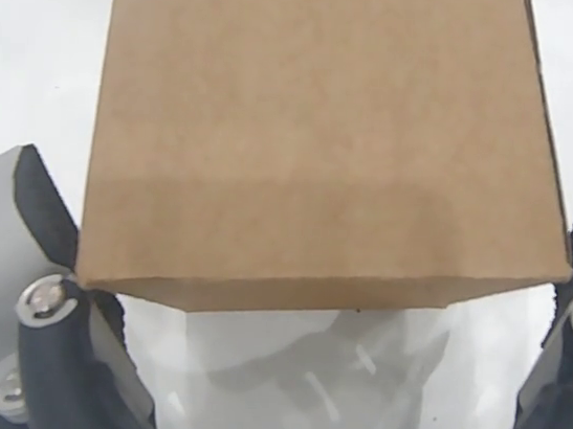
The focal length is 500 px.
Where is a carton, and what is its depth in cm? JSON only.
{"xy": [321, 94], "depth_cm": 8.7}
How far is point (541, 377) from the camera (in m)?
0.083
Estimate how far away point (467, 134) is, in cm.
8.6
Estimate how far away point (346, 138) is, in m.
0.083
